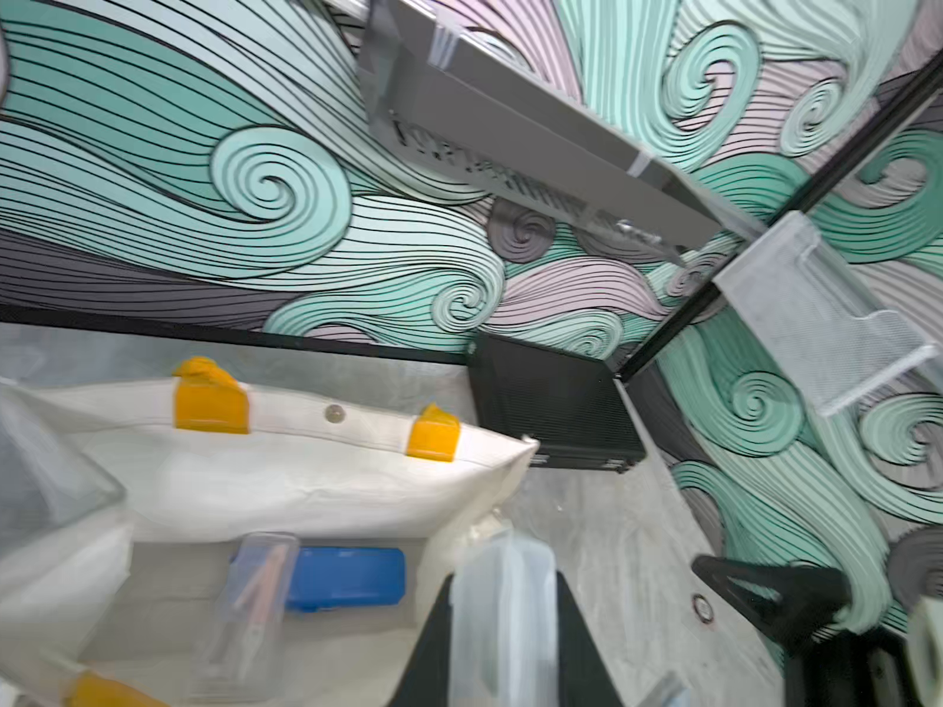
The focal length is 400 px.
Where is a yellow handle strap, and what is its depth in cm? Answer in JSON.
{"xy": [210, 401], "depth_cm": 24.2}
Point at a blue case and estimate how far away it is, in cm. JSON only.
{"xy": [340, 578], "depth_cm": 37.6}
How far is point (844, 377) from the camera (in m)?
0.57
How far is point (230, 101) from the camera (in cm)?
35.5
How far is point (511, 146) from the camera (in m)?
0.30
